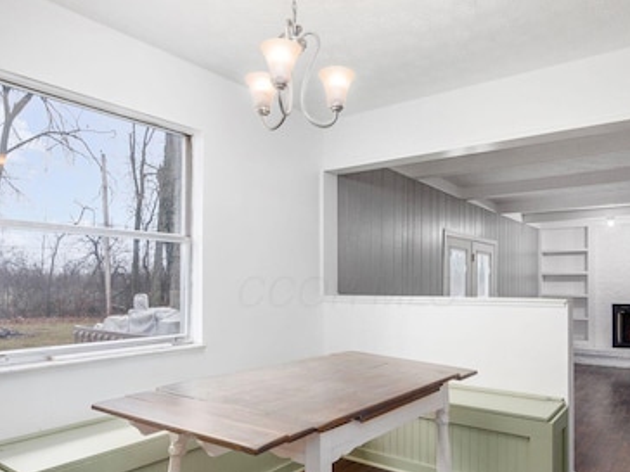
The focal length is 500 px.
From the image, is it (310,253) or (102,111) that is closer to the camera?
(102,111)

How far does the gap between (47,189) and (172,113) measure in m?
0.82

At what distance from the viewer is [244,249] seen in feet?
10.9

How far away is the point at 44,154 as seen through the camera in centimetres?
255

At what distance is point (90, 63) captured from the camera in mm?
2672

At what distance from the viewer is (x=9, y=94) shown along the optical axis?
2.47m

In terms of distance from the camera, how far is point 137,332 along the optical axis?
283 centimetres

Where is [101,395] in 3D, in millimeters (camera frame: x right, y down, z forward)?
(-1087, 828, 2542)

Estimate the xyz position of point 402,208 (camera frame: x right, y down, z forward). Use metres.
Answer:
(0.87, -0.24, 4.85)

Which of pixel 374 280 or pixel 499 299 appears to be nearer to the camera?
pixel 499 299

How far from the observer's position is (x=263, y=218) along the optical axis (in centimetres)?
348

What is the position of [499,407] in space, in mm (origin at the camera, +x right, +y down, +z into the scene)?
(1082, 1008, 2742)

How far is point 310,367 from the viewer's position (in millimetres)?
2409

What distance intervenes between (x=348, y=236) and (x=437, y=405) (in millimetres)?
2152

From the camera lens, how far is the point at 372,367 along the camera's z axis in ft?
7.88

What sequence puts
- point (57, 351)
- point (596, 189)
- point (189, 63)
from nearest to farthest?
point (57, 351)
point (189, 63)
point (596, 189)

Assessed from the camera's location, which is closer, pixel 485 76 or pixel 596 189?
pixel 485 76

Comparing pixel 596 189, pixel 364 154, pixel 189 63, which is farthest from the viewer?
pixel 596 189

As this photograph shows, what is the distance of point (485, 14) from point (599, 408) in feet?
13.3

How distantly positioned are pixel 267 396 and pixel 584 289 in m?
7.66

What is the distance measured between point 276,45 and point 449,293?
168 inches

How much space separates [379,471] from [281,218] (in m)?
1.86

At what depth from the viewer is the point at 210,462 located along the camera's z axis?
2519 millimetres
